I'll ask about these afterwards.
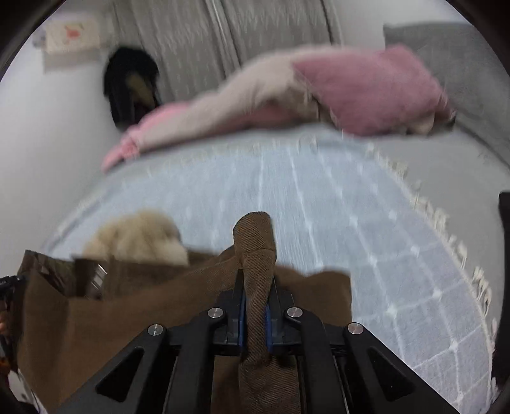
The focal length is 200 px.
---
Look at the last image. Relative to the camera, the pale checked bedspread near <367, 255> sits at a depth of 20.6 cm.
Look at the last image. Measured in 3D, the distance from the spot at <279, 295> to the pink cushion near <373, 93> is 66.0 cm.
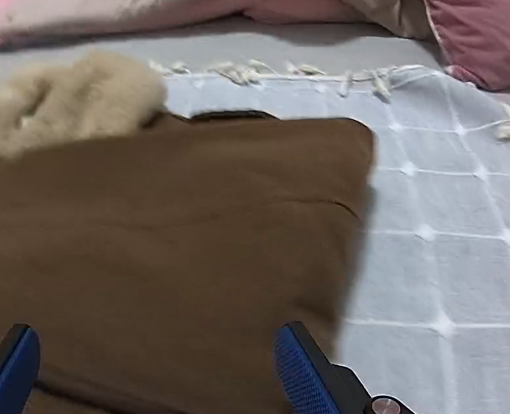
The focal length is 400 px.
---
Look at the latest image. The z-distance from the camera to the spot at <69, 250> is 22.9 cm.
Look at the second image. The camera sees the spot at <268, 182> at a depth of 24.5 cm.
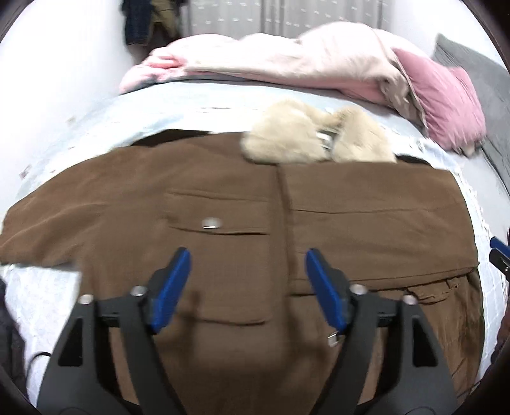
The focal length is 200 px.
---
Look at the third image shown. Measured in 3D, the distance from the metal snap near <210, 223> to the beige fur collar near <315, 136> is 18.8 cm.
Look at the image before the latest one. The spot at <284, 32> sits 59.8 cm from the camera.
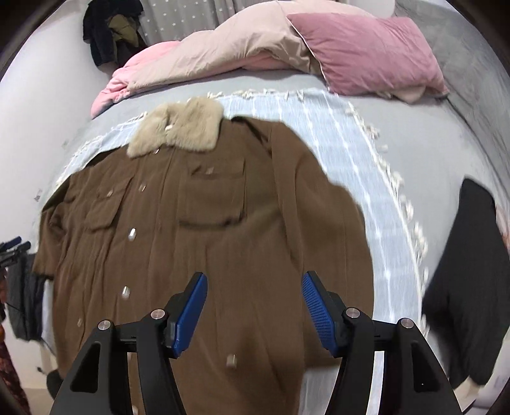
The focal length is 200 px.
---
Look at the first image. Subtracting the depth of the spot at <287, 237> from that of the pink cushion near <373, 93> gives 17.7 cm.
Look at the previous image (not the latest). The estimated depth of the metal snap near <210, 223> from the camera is 20.1 cm.
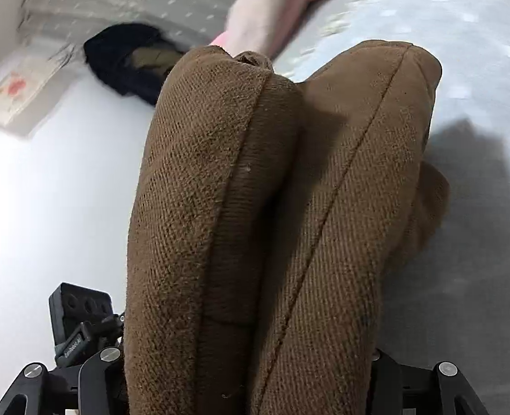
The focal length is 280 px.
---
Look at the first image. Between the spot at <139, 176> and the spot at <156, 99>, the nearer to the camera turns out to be the spot at <139, 176>.
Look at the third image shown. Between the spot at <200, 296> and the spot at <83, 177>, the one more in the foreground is the spot at <200, 296>.
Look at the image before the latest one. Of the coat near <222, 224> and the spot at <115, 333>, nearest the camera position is the spot at <115, 333>.
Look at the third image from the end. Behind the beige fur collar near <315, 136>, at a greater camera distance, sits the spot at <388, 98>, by 17.6 cm.
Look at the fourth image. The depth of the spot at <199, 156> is 36.7 cm.
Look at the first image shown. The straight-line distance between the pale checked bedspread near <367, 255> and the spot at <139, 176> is 68.7 cm.
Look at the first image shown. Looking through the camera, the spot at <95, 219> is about 43.6 cm away.
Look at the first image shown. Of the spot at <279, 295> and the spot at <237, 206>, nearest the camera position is the spot at <279, 295>.
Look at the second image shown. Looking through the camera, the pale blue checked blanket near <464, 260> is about 25.0 cm away.
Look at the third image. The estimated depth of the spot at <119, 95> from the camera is 54.3 cm.
